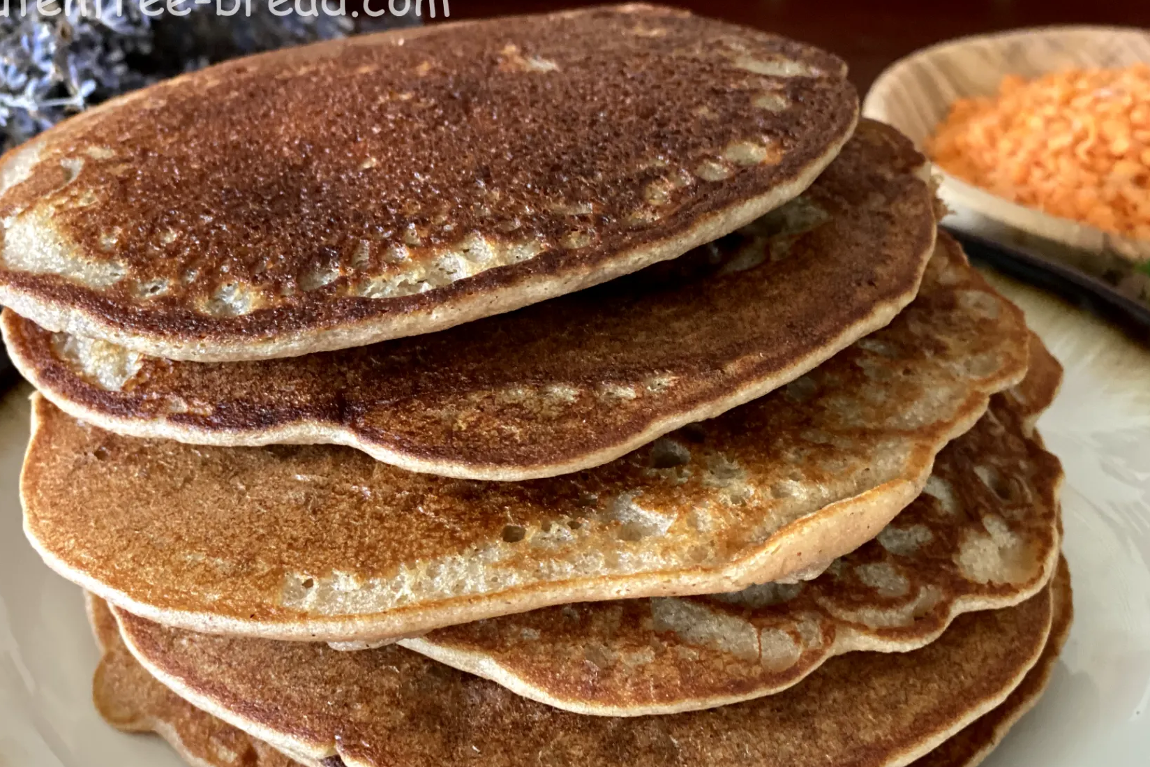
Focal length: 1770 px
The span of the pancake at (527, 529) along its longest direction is 132 millimeters.
